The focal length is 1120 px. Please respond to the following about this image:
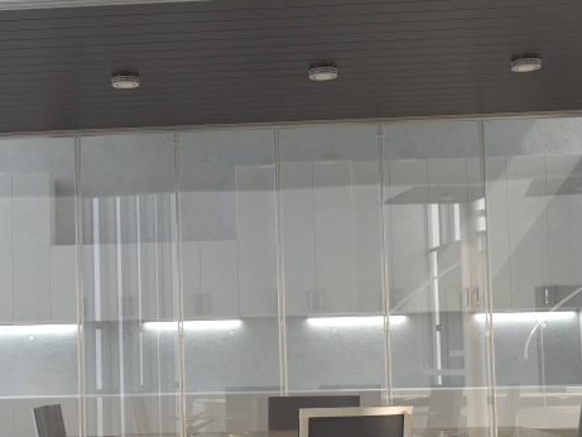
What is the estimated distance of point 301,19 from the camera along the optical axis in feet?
17.2

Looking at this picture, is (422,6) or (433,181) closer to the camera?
(422,6)

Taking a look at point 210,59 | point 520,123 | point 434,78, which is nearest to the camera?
point 210,59

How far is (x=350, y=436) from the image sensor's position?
5.07 m

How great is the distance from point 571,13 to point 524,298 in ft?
8.22

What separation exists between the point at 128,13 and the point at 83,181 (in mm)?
2585

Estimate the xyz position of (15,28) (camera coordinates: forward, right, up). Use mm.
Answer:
(5121, -1267, 879)

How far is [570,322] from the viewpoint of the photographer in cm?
739

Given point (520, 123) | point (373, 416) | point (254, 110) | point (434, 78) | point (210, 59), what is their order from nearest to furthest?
point (373, 416), point (210, 59), point (434, 78), point (254, 110), point (520, 123)

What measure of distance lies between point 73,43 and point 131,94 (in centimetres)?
108

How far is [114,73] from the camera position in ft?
19.7

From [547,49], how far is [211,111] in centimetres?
207

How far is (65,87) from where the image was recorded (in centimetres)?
625

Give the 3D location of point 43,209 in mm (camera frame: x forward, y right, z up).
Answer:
(7365, -1647, 68)

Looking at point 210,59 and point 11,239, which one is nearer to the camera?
point 210,59

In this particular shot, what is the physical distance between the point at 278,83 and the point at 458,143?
163 cm

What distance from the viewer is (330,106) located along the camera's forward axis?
706 centimetres

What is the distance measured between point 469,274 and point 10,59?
3.35m

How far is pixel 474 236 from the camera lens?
24.5ft

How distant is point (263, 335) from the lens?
24.0 feet

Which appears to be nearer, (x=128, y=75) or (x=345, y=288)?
(x=128, y=75)

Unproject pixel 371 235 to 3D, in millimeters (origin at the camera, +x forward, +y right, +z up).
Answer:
(7399, 518, -114)

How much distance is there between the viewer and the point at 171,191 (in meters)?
7.38
